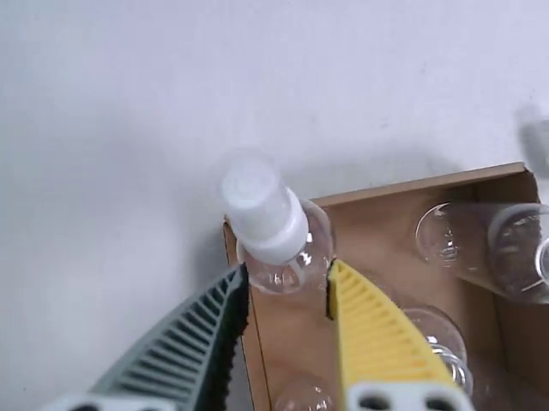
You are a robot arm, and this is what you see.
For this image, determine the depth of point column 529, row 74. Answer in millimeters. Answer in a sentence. The z-distance from the camera to point column 529, row 74 is 223 millimeters.
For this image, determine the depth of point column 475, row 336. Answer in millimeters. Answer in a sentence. The z-distance from the camera to point column 475, row 336 is 232 millimeters.
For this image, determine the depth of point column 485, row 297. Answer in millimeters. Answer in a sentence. The z-distance from the camera to point column 485, row 297 is 232 millimeters.
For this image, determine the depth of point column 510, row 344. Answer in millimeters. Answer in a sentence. The z-distance from the camera to point column 510, row 344 is 223 millimeters.
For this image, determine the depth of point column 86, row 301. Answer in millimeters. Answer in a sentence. The z-distance from the camera to point column 86, row 301 is 228 millimeters.
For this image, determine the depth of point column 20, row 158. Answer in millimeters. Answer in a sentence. The z-distance from the camera to point column 20, row 158 is 218 millimeters.
